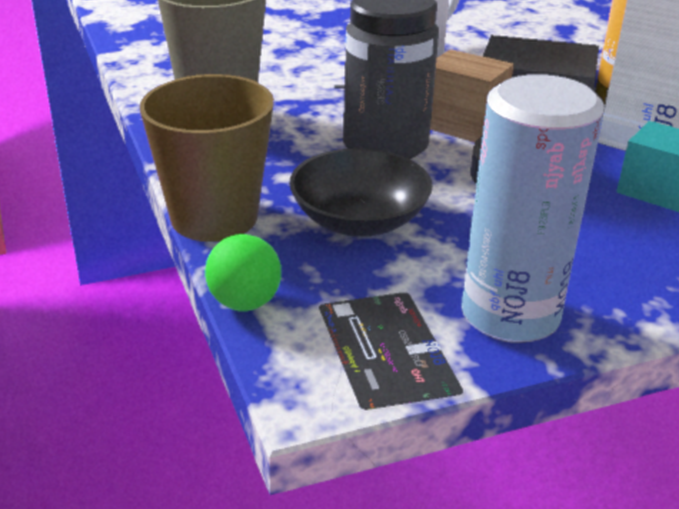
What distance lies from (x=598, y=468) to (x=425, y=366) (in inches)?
50.60

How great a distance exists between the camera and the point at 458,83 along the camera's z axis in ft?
2.177

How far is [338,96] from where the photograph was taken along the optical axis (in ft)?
2.441

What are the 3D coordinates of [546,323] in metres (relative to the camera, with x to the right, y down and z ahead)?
(0.108, 0.036, 0.486)

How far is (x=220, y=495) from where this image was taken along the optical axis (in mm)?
1560

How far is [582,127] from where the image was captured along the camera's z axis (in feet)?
1.376

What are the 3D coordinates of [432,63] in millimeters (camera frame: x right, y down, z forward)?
(63, -130, 619)

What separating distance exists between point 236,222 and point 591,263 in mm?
215

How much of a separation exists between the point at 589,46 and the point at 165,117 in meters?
0.386

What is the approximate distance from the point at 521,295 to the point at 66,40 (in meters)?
1.466

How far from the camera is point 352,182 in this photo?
611 mm

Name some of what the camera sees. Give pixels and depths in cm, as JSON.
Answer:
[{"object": "jar", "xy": [390, 70], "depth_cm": 60.5}, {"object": "can", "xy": [529, 205], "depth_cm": 44.0}]

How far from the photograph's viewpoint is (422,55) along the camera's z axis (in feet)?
1.987

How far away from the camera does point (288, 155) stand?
25.99 inches

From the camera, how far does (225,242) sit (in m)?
0.493
